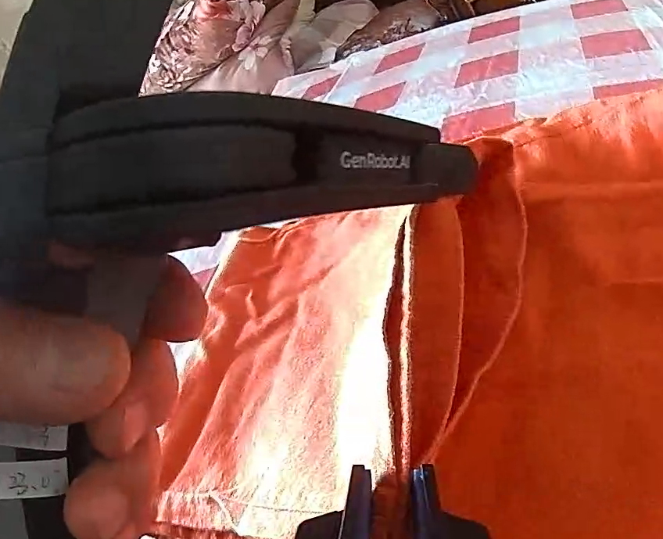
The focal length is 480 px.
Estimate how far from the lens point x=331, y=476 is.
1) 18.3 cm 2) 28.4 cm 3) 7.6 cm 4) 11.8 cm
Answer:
1
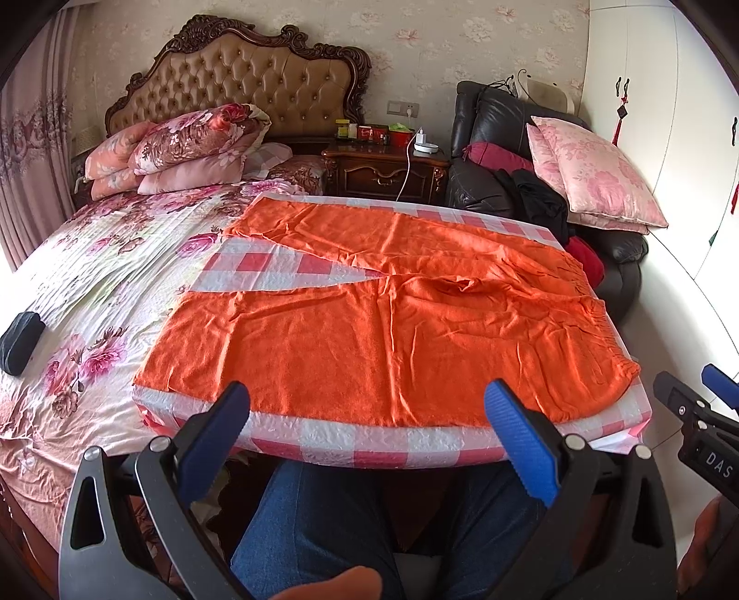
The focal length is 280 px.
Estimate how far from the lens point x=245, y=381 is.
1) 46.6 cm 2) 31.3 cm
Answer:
2
